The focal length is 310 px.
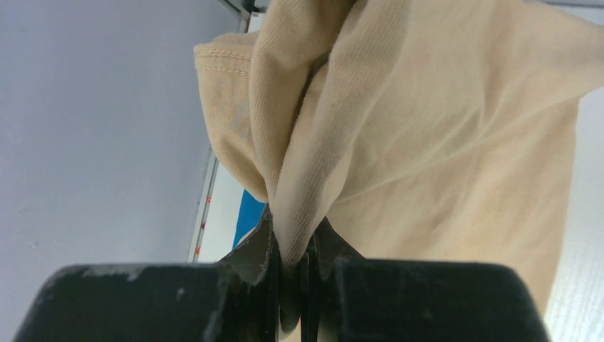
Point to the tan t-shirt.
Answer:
(399, 135)

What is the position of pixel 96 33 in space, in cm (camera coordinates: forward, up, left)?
(27.0, 12.3, 18.2)

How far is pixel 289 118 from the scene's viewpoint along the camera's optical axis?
0.378 feet

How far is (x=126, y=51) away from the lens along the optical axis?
29.9 cm

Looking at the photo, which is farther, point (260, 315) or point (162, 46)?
point (162, 46)

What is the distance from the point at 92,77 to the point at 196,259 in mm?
253

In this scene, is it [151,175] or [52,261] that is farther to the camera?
[151,175]

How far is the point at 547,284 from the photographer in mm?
248

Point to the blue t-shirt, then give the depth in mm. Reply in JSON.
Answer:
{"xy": [249, 214], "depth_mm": 302}

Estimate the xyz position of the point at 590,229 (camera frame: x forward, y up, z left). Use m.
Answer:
(0.246, -0.047, -0.233)

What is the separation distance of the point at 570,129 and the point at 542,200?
0.195 ft

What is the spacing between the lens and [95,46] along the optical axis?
0.892 feet

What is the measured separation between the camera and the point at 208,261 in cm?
39.4

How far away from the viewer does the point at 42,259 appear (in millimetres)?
281

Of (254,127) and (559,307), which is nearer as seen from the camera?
(254,127)

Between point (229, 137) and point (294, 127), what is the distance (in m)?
0.03

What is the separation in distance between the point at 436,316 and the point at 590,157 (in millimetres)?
310

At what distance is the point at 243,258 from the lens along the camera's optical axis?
0.08 m

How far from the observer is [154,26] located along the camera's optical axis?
0.32 metres
